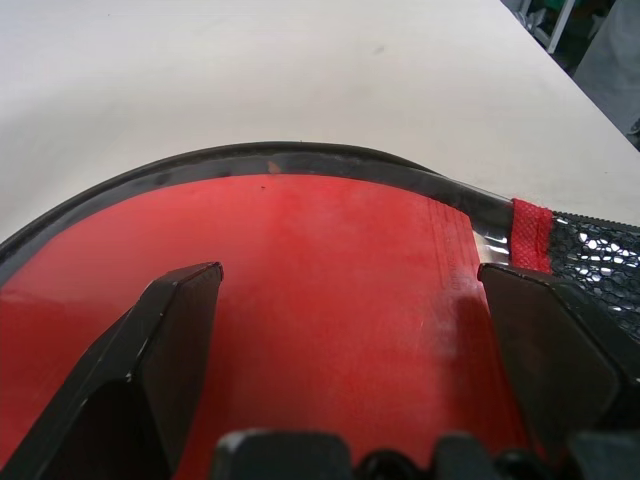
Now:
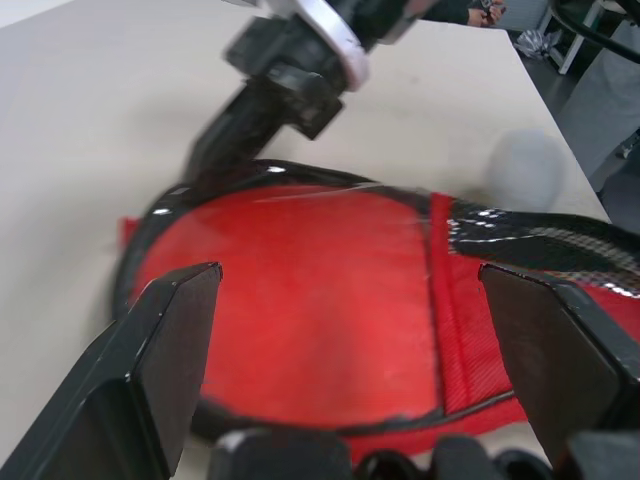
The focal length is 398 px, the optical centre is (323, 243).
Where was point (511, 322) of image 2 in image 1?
on the gripper
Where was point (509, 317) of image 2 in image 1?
on the gripper
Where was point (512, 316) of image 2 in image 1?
on the gripper
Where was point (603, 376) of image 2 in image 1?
on the gripper
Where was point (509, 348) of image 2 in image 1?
on the gripper
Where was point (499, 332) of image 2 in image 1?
on the gripper
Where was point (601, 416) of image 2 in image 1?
on the gripper
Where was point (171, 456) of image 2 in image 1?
on the gripper
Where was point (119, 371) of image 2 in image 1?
on the gripper
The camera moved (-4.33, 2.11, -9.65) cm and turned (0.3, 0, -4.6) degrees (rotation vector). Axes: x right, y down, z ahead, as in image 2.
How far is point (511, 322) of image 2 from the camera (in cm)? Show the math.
In image 1: it moves with the camera, so can't triangulate
Depth ≈ 9.0 cm
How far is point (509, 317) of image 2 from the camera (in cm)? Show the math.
In image 1: it moves with the camera, so can't triangulate
Depth ≈ 9.1 cm
